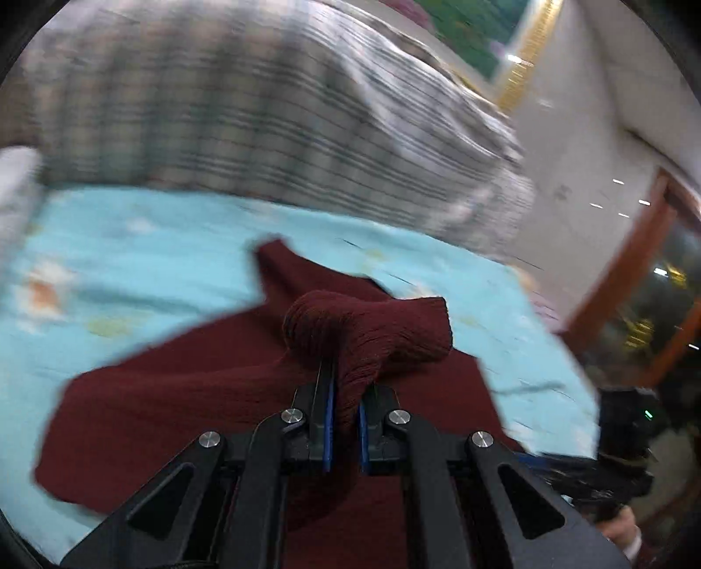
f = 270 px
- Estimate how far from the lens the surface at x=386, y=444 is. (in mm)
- 71 mm
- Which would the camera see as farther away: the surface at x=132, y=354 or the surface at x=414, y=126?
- the surface at x=414, y=126
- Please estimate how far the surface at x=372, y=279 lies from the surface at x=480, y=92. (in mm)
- 630 mm
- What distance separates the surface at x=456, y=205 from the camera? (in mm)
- 613 mm
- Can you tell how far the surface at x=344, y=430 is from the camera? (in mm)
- 88 mm
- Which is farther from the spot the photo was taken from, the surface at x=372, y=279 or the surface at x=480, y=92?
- the surface at x=480, y=92
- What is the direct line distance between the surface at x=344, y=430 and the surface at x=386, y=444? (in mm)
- 22 mm
